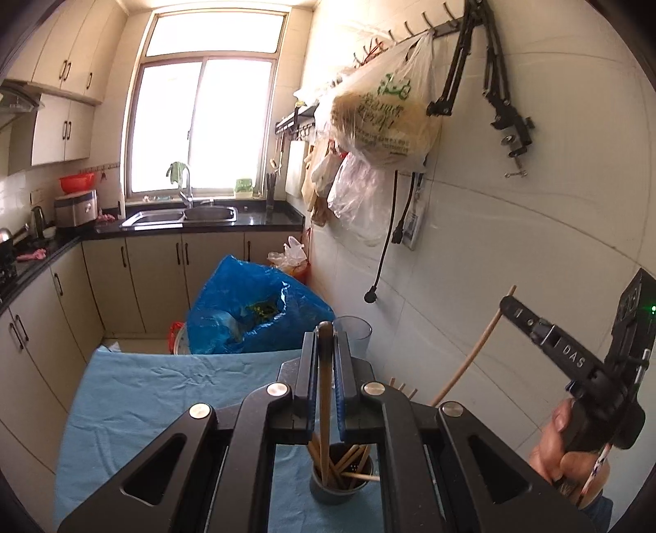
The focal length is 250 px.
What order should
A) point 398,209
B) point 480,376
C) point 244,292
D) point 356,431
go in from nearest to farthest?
point 356,431
point 480,376
point 398,209
point 244,292

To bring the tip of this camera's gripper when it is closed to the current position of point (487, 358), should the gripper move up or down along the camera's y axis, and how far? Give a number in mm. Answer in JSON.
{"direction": "down", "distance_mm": 120}

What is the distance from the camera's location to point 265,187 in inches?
70.54

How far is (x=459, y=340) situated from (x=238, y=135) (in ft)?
6.287

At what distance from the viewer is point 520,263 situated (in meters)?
0.320

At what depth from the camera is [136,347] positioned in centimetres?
128.6

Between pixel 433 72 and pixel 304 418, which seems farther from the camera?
pixel 433 72

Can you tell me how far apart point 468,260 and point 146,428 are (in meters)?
0.695

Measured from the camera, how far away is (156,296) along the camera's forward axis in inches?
51.26

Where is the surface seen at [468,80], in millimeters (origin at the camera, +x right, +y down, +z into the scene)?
(289, -393, 333)

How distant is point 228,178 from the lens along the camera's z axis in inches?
68.76

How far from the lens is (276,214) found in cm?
160.8

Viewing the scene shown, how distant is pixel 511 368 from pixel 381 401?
1.358ft

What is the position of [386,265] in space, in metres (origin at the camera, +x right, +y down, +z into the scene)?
(0.169, -0.025, 0.694)

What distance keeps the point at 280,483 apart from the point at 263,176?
1898mm

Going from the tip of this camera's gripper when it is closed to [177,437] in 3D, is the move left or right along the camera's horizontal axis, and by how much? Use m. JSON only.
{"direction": "left", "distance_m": 0.041}

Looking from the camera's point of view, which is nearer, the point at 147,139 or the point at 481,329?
the point at 481,329

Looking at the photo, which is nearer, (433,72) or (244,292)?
(433,72)

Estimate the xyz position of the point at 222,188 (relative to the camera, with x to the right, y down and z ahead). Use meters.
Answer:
(-0.800, -0.665, 1.760)

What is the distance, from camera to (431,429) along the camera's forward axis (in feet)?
0.200

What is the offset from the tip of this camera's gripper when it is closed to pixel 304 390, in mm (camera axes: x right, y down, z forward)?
(-7, 4, -52)

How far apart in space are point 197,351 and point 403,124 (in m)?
0.782

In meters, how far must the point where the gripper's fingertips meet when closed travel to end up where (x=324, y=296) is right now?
1.031

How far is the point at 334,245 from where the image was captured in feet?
3.373

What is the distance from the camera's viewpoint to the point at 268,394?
74mm

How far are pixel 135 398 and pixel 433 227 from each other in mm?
745

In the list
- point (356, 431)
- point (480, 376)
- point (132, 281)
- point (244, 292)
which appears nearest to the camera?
point (356, 431)
